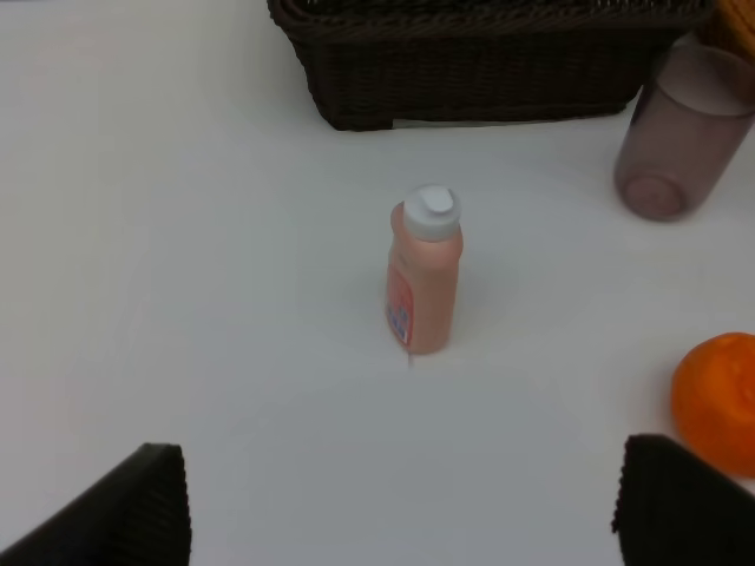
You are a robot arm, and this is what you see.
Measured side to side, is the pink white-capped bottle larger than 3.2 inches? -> No
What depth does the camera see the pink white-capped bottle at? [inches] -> 14.4 inches
